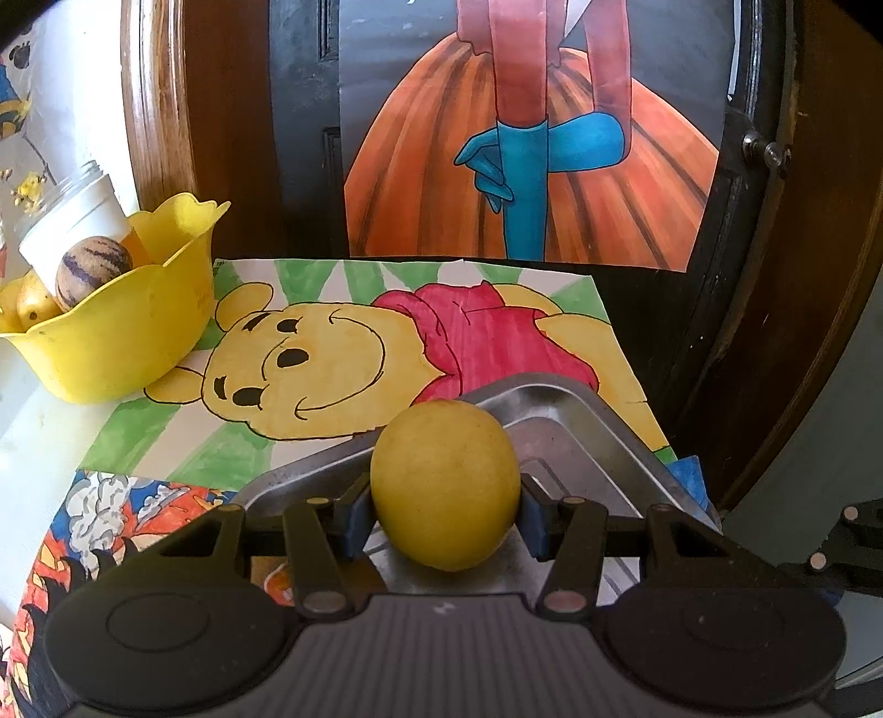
<question>How wide is the yellow round fruit at column 446, row 484, for grasping purposes? Report lengths in centimeters. Reply in plain English.</question>
<answer>4.9 centimetres</answer>
<question>Is the metal tray at column 572, row 442 or the yellow round fruit at column 446, row 484 the nearer one? Reply in plain English.</question>
<answer>The yellow round fruit is the nearer one.</answer>
